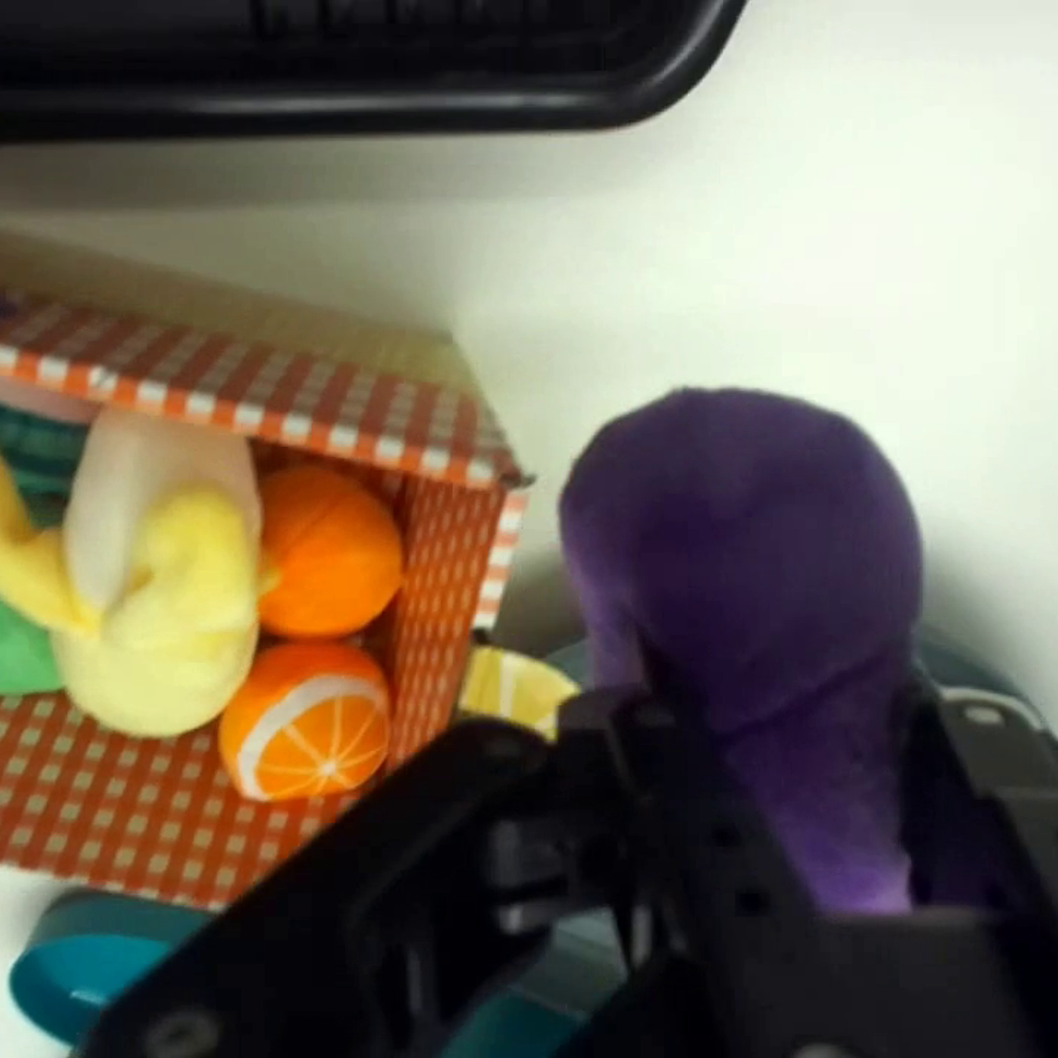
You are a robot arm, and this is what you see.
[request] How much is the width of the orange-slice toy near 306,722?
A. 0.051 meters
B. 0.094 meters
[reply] A.
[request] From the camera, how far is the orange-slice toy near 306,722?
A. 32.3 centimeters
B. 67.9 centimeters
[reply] A.
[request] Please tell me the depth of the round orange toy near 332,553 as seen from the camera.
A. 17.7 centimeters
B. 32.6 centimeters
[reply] B.
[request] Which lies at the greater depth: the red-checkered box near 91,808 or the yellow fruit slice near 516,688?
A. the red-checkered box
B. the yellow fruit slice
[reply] A.
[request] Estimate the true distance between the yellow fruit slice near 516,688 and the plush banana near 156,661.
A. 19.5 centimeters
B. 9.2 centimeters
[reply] B.
